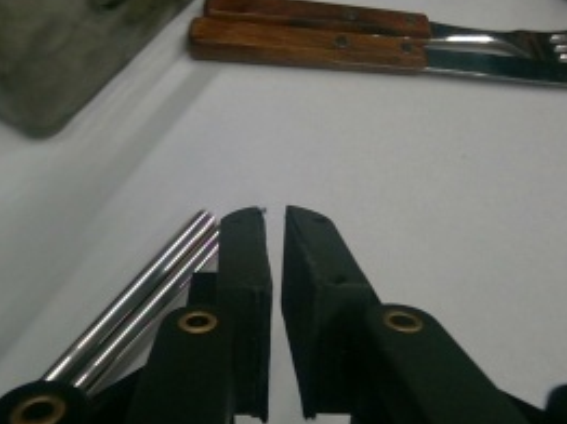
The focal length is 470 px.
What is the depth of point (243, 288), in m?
0.074
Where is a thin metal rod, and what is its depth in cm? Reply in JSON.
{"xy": [200, 228], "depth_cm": 15.6}
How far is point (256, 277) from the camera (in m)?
0.076
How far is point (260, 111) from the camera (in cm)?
18.2
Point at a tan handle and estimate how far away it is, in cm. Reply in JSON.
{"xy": [228, 5], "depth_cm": 19.1}
